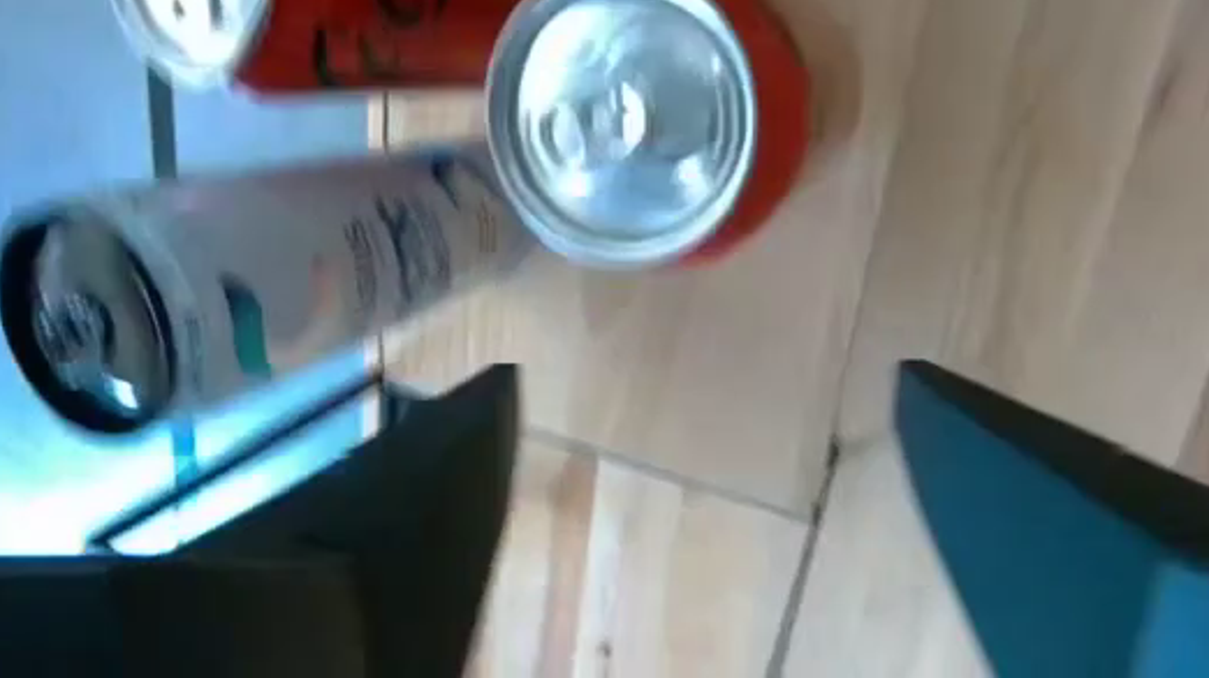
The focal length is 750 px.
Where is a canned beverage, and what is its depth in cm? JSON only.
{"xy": [186, 285], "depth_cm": 15.4}
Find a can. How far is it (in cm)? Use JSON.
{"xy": [649, 84], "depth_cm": 13.5}
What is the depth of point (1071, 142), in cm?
25.7
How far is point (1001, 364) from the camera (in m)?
0.282
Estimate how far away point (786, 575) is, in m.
0.339
